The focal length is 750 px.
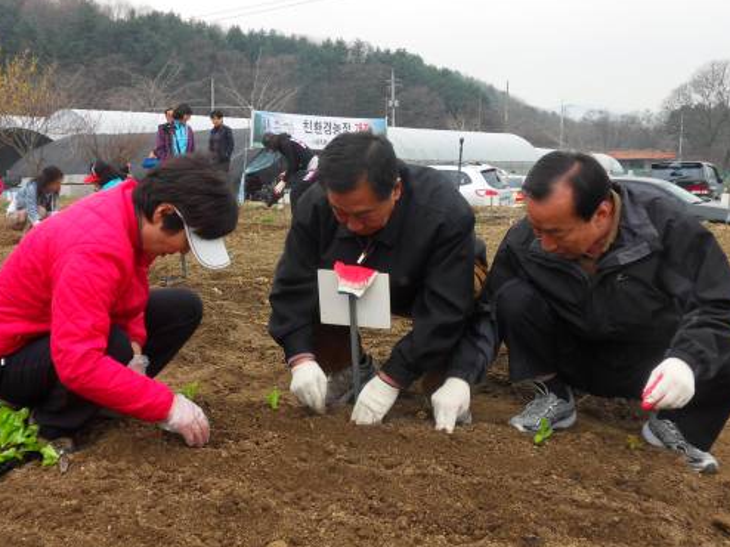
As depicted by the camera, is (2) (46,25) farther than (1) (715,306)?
Yes

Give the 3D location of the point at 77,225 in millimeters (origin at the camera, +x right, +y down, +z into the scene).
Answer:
(-864, -145, 2212)

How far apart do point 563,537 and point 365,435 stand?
0.81 metres

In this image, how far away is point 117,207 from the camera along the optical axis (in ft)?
7.46

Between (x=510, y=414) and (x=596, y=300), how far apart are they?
737mm

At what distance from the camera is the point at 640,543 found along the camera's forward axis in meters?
2.04

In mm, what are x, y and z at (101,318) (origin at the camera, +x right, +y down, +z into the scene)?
(-769, 131, 2146)

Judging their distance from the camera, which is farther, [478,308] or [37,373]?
[478,308]

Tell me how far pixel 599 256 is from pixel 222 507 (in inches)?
60.5

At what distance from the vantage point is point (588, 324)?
2.78 metres

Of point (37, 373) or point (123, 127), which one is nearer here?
point (37, 373)

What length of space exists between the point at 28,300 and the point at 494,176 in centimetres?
1485

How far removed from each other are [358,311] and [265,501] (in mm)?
945

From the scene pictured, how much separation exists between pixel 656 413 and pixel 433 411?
32.8 inches

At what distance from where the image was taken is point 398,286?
3014mm

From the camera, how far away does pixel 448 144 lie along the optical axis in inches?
1308

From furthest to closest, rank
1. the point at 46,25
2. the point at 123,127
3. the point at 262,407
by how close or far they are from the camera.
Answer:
the point at 46,25 > the point at 123,127 > the point at 262,407

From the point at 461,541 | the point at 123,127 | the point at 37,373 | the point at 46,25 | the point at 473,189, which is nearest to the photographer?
the point at 461,541

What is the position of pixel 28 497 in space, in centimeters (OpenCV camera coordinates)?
(-97, 65, 211)

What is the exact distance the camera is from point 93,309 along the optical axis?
6.97ft

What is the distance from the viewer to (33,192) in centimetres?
795

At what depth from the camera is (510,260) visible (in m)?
2.94

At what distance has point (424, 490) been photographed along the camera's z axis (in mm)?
2227
